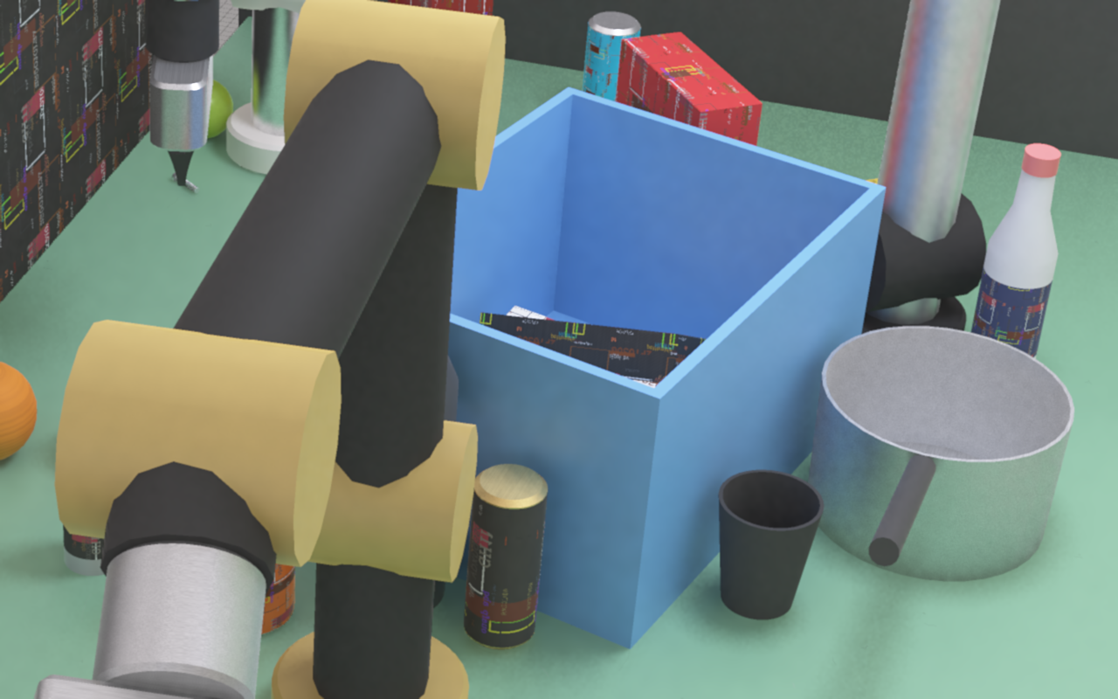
Input: What's the range from the camera to the bottle located at 1021,259?
a) 2.0 m
b) 2.9 m
Output: a) 2.0 m
Input: Check if the can located at 505,556 is closer to camera than the pot located at 943,418.
a) Yes
b) No
Output: a) Yes
Input: I need to know: is the point at 291,17 nearer the camera than the cup located at 765,540 is?
a) No
b) Yes
Output: a) No
Input: What distance is there between the bottle located at 1021,259 and the point at 273,381?
a) 3.4 m
b) 0.6 m
c) 1.1 m
d) 1.9 m
Output: c) 1.1 m
Input: dist the pot located at 943,418 to the point at 291,17?
a) 0.7 m
b) 0.4 m
Output: a) 0.7 m
Input: I need to know: is the point at 284,58 nearer the camera than the point at 533,328 is?
a) No
b) Yes
Output: a) No
Input: Tell me how far it is between the can located at 505,556 and the cup located at 765,540.
a) 0.2 m
b) 0.1 m
Output: a) 0.2 m
Input: From this vantage point, how far off is the point at 273,381?
a) 1.1 m
b) 0.5 m
Output: a) 1.1 m
